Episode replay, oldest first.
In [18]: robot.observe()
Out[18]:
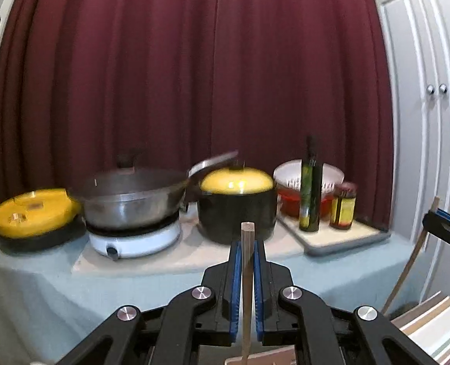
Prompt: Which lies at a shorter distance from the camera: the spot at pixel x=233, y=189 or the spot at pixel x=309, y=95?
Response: spot at pixel x=233, y=189

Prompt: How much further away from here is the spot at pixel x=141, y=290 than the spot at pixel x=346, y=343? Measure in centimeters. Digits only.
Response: 38.8

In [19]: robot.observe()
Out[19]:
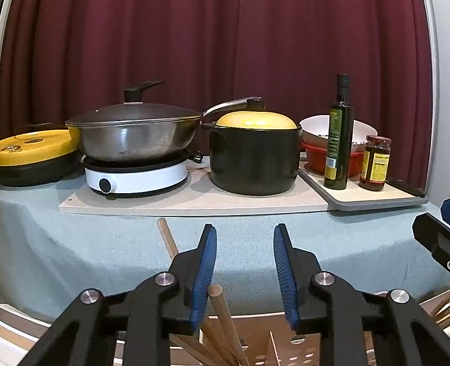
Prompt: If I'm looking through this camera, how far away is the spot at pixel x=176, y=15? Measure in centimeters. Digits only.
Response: 72.5

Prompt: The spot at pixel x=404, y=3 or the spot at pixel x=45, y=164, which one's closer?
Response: spot at pixel x=45, y=164

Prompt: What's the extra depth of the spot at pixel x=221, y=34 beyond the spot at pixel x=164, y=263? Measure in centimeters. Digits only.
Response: 38.9

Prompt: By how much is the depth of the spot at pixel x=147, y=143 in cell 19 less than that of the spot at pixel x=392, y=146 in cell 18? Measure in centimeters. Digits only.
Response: 38.9

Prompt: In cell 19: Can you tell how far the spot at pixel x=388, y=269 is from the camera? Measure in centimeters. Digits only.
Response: 41.2

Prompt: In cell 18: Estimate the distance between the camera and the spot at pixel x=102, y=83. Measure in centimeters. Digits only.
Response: 79.7

